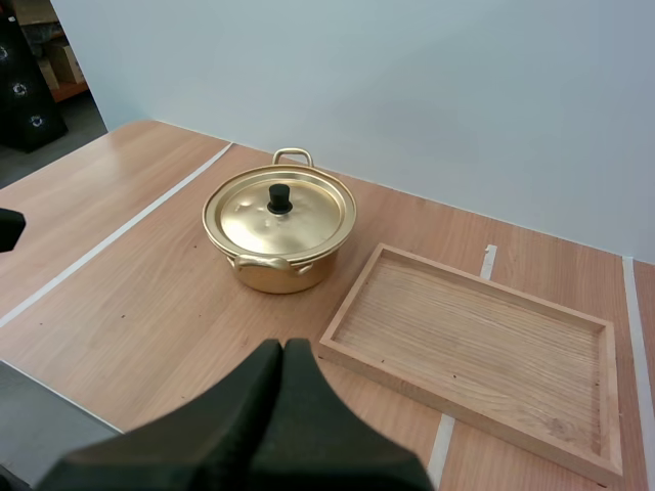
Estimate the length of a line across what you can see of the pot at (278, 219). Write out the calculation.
Physical size: about 16.4 cm
Edges: (248, 171), (324, 279)
Apparent size = sqrt((324 - 248)^2 + (279 - 171)^2) = 132 px
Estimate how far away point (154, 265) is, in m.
0.474
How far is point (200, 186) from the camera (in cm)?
59.1
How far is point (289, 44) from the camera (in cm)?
52.7
